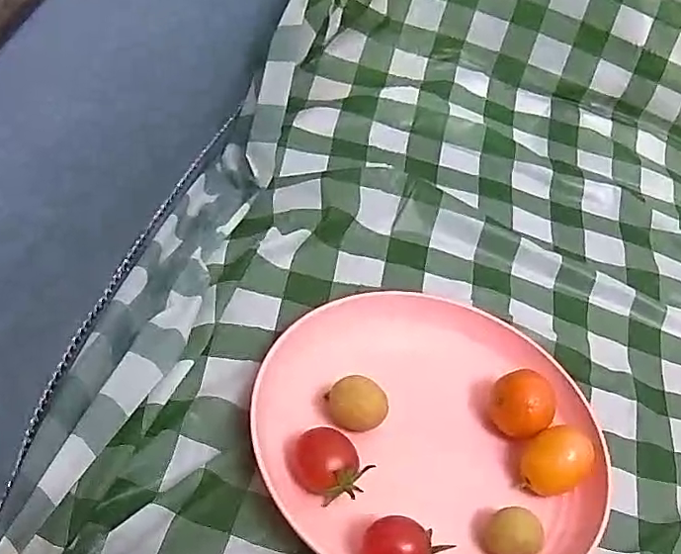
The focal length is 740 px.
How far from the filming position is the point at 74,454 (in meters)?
0.302

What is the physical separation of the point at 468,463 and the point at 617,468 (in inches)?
4.04

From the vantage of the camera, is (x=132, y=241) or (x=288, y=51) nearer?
(x=132, y=241)

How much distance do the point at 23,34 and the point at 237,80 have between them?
0.183m

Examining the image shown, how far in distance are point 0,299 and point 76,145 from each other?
8.7 cm

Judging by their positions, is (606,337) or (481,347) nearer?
(481,347)

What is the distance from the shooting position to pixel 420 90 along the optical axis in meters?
0.636

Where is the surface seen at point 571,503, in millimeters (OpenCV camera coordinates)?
(125, 118, 368)

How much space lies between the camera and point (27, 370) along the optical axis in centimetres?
29.5

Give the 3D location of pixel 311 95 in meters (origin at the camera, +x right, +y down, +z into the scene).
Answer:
(-0.024, -0.156, 0.616)

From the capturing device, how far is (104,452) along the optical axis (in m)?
0.317

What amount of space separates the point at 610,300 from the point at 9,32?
16.82 inches

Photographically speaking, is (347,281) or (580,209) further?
(580,209)

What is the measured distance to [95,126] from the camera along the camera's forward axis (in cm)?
33.5

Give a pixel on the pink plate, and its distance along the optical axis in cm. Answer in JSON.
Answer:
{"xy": [439, 327], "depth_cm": 43.5}

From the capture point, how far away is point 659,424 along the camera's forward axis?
44.1 centimetres

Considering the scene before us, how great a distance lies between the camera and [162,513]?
317mm

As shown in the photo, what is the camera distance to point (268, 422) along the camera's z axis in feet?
1.174
